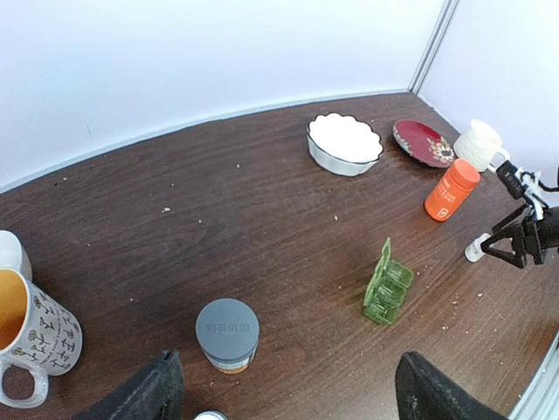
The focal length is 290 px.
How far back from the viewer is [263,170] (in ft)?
1.57

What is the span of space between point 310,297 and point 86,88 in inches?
18.66

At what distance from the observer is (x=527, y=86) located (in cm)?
51.2

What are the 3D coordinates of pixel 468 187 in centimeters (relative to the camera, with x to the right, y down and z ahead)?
(28.4, -4.9, 40.1)

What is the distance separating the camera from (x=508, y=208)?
0.54 meters

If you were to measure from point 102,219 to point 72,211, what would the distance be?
61mm

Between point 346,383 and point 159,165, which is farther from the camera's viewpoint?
point 159,165

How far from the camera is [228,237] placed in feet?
1.29

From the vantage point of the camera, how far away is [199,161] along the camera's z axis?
469 mm

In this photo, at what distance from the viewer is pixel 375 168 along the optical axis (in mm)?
526

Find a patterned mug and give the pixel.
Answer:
[35,336]

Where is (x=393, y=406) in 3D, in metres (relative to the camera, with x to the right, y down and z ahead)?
(0.127, 0.224, 0.289)

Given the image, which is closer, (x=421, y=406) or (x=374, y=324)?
(x=421, y=406)

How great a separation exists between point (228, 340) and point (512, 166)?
1.337 feet

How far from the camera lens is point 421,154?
0.57 metres

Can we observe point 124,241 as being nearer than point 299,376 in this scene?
No

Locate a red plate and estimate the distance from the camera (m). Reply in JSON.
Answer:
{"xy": [424, 143], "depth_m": 0.602}

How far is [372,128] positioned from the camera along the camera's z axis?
60.7cm

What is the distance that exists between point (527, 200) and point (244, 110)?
0.54m
